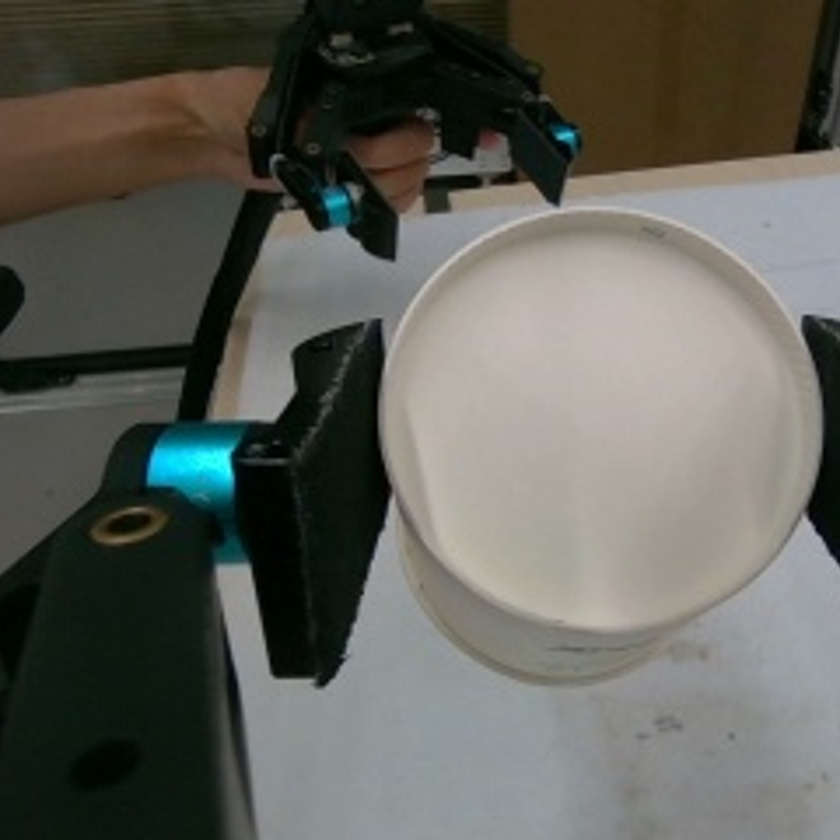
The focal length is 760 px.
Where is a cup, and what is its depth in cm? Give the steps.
Position in the image: (596, 460)
Opposite edges: (392, 481), (822, 398)
Size in pixels = √((822 − 392)² + (481 − 398)²) = 438 px
True size ≈ 5.5 cm
Distance = focal length × true size ÷ size in pixels = 760 × 5.5 ÷ 438 = 9.5 cm
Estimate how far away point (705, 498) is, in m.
0.10
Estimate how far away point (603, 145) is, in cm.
184.4
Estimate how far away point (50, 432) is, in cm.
125.2
